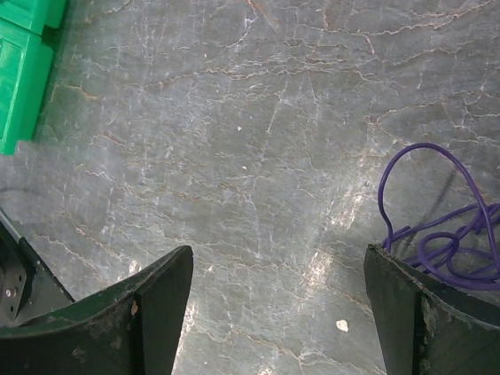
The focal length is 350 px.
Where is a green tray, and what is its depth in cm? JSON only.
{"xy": [27, 58], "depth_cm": 31.3}
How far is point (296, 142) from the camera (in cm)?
20.4
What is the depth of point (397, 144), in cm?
17.4
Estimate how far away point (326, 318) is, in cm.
19.4
